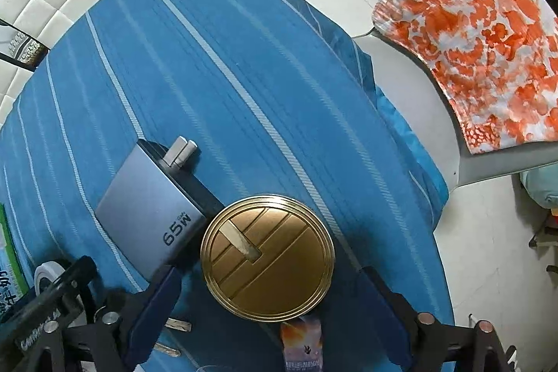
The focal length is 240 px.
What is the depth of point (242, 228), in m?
0.10
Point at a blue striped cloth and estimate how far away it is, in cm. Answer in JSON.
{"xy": [202, 49], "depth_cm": 12.7}
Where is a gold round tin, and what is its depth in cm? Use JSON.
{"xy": [268, 256], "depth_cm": 10.5}
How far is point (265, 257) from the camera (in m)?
0.10
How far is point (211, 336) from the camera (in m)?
0.14
